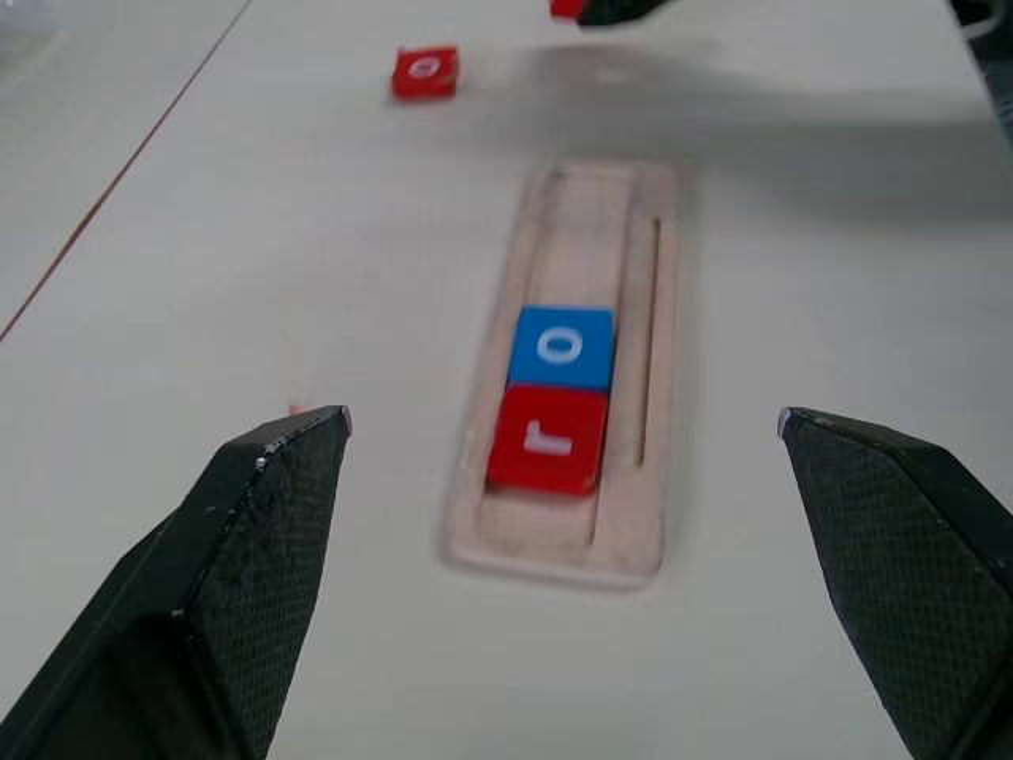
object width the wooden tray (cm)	5.9
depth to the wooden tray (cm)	22.7
